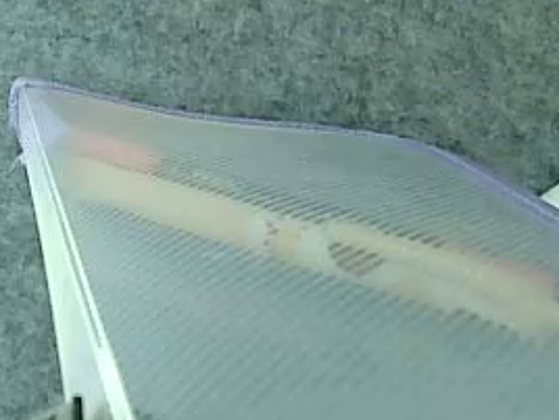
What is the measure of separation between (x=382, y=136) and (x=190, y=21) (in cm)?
7.2

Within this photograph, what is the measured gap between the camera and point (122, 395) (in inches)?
4.70

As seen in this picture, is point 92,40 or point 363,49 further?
point 363,49

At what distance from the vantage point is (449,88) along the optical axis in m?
0.33

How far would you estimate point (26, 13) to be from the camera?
28.5 cm

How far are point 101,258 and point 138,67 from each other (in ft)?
0.47

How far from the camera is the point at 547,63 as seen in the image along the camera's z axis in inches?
13.37

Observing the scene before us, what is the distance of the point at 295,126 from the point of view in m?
0.30

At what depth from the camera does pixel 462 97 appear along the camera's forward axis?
12.85 inches

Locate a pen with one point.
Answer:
(332,249)

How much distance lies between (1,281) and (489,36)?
18.3 cm

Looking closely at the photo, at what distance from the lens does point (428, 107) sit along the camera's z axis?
1.056 feet

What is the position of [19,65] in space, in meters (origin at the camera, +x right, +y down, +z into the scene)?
(-0.078, -0.044, 0.281)

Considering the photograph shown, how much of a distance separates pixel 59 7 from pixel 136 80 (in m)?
0.03

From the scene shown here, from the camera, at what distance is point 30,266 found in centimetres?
26.9

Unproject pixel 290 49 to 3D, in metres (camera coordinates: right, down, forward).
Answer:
(0.003, -0.052, 0.310)
